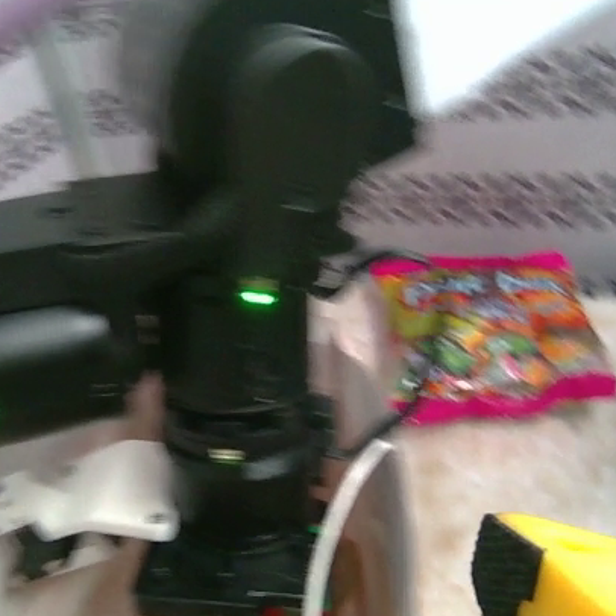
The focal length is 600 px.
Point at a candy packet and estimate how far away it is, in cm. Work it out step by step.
Location: (516, 351)
Opposite edges: (390, 345), (590, 326)
Apparent size = √((590 - 390)² + (345 - 326)²) = 201 px
Actual size ≈ 18.1 cm
Depth = focal length × actual size / apparent size = 600 × 18.1 / 201 = 54.0 cm
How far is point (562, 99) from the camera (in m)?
0.613
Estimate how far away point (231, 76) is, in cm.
13.0
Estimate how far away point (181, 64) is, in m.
0.130
